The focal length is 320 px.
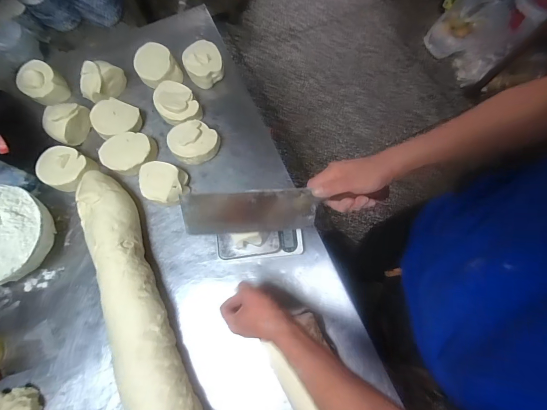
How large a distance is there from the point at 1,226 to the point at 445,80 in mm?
2015

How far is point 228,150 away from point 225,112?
0.337 feet

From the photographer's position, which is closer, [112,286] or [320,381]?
[320,381]

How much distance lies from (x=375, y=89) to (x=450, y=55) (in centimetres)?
48.7

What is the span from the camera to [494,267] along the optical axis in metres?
0.275

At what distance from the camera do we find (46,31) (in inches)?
65.74

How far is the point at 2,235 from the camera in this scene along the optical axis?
2.035ft

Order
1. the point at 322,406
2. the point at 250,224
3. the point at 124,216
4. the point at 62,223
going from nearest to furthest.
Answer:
the point at 322,406 < the point at 250,224 < the point at 124,216 < the point at 62,223

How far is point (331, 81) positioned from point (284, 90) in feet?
0.893

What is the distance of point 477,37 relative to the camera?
68.31 inches

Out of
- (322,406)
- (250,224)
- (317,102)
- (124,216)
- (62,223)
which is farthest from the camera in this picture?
(317,102)

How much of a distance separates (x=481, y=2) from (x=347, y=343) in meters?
2.048

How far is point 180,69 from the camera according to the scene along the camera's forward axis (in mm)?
793

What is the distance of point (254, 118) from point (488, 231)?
0.590m

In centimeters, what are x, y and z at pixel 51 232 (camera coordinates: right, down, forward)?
(-44.5, 5.5, 66.8)

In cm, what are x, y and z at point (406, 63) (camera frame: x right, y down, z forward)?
(77.4, -82.4, 181.2)

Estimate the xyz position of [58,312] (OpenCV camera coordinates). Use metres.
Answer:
(-0.435, 0.219, 0.673)

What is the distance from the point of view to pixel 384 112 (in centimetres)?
172.9

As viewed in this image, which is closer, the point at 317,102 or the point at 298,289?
the point at 298,289

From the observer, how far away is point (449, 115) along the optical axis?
173.5cm

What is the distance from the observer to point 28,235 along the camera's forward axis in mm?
630

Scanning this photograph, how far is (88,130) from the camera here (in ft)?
2.548

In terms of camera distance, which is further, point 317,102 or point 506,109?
point 317,102
